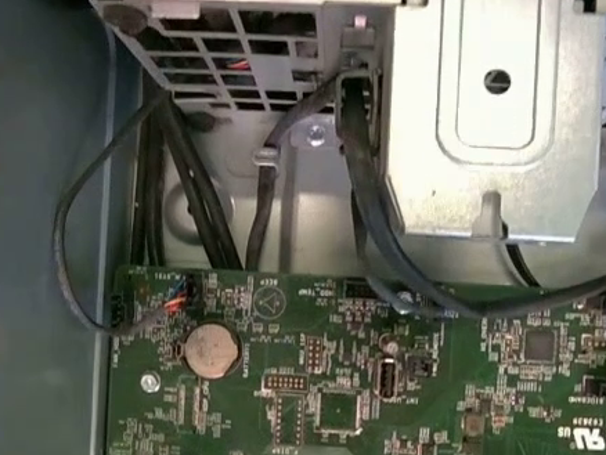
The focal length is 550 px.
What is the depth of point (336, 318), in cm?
20.7
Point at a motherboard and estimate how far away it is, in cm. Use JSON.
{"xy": [425, 368], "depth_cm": 20.2}
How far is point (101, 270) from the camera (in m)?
0.202
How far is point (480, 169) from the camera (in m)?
0.125
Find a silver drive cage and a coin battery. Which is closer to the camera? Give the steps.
Silver drive cage: at (493, 107), depth ≈ 12.4 cm
Coin battery: at (210, 350), depth ≈ 20.3 cm
Comparison: 12.4 < 20.3
Answer: silver drive cage
